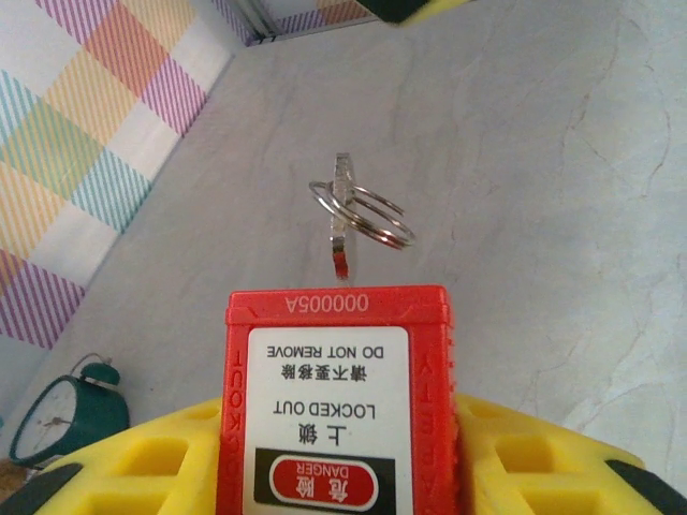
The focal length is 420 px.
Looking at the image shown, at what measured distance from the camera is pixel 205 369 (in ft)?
1.291

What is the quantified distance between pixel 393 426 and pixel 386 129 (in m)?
0.413

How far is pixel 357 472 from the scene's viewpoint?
60 millimetres

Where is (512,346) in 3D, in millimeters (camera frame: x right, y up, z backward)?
(117, -58, -279)

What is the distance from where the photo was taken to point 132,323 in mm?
479

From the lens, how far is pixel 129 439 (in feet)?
0.231

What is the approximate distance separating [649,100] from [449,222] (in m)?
0.175

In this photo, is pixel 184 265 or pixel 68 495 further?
pixel 184 265

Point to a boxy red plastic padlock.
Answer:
(338, 317)

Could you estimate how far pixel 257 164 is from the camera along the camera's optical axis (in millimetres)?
516

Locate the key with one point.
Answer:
(340, 232)

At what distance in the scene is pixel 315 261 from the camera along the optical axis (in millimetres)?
397

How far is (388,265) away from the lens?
1.170ft

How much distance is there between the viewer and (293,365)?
0.066m

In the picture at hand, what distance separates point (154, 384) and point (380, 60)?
0.441m

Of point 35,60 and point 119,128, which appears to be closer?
point 35,60

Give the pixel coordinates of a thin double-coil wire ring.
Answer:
(370,218)

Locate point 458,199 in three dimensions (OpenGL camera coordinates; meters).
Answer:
(0.103, 0.051, -0.356)

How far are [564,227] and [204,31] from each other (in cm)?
62.1

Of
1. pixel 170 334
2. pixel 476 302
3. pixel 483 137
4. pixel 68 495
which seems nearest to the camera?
pixel 68 495
